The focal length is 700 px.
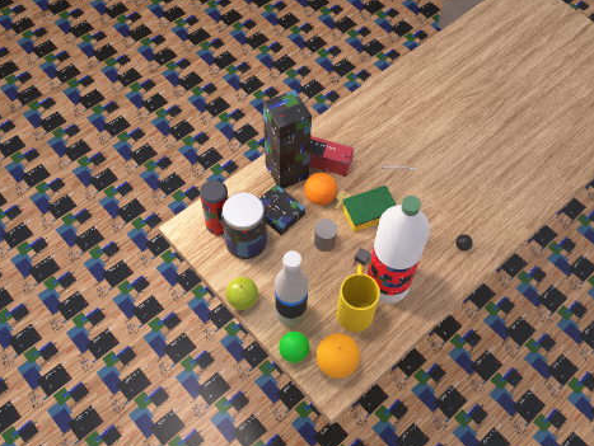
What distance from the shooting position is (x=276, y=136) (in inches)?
53.16

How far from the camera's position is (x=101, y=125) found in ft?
8.430

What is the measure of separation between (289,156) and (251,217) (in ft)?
0.560

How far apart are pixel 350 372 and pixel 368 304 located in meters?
0.158

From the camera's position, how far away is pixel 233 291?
4.354ft

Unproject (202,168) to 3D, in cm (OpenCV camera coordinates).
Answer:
(-33.3, -19.5, 248.4)

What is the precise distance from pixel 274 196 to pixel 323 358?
0.374 metres

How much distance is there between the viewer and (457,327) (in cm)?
220.5

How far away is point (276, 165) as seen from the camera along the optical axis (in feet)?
4.732

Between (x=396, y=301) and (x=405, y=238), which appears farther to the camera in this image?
(x=396, y=301)

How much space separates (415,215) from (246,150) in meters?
1.461

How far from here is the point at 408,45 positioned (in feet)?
9.163

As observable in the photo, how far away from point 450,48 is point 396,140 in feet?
1.068

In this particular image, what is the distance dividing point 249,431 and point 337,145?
0.965 metres

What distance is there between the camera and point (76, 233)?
2350mm

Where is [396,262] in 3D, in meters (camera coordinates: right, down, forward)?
(0.174, 0.069, 1.221)

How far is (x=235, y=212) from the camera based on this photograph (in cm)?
131.9

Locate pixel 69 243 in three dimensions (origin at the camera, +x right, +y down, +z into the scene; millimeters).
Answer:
(-749, 66, 2331)

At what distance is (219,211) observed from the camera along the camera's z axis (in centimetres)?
136.2
